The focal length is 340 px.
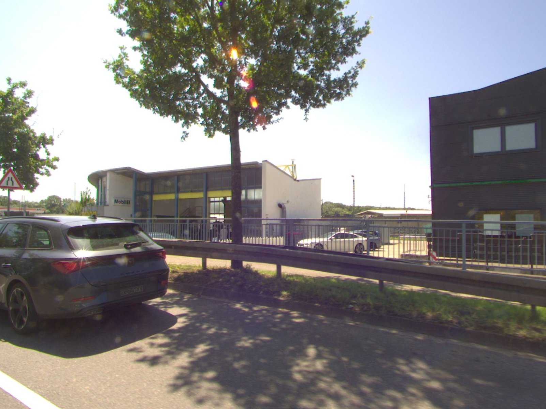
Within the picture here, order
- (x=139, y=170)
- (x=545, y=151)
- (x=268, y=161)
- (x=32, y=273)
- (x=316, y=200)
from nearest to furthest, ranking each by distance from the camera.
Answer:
(x=32, y=273) < (x=545, y=151) < (x=268, y=161) < (x=139, y=170) < (x=316, y=200)

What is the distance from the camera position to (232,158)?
7.31 meters

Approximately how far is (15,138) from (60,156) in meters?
1.95

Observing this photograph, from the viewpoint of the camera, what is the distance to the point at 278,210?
25.9m

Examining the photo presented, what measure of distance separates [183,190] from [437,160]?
20.5 meters

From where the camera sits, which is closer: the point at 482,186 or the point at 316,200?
the point at 482,186

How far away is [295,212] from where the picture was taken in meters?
28.5

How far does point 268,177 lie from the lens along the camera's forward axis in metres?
24.7

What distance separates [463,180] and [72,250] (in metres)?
14.7

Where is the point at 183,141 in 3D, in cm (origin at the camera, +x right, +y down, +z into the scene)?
(-222, -149, 850)

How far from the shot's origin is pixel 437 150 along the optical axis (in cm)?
1470

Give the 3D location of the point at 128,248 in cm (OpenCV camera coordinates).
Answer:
(-191, 57, 455)

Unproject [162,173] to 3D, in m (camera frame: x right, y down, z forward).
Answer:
(-9.40, -2.51, 29.21)

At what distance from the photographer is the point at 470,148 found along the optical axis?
14066 millimetres

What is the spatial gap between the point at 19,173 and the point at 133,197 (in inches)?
536

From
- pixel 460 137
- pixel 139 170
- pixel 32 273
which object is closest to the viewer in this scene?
pixel 32 273

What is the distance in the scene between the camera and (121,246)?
4.56 m

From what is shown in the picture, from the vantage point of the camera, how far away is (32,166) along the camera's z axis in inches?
584

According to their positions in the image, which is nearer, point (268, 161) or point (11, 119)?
point (11, 119)

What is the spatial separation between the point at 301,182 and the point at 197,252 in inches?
911

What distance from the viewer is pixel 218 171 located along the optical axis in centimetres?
2681

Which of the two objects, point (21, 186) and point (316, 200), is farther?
point (316, 200)

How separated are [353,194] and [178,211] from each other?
34.7m
